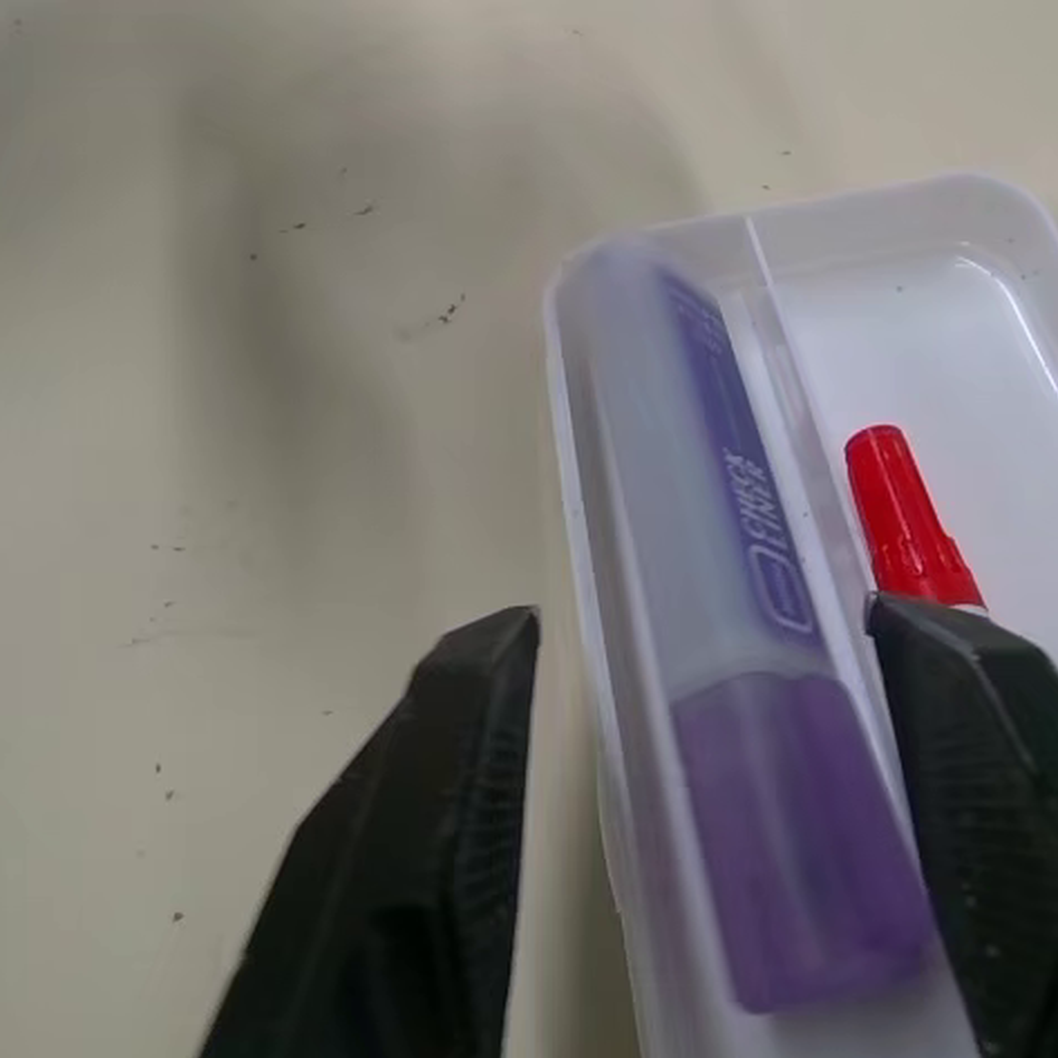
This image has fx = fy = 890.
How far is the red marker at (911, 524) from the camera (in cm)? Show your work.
Actual span ~ 1.1 cm
Opposite edges: (867, 546), (936, 512)
Span in pixels = sqrt((936 - 867)**2 + (546 - 512)**2) = 77 px
Depth = focal length * actual span / span in pixels = 890 * 1.1 / 77 = 12.7 cm
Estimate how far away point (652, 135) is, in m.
0.19
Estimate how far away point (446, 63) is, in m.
0.20
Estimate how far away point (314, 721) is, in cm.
13.1
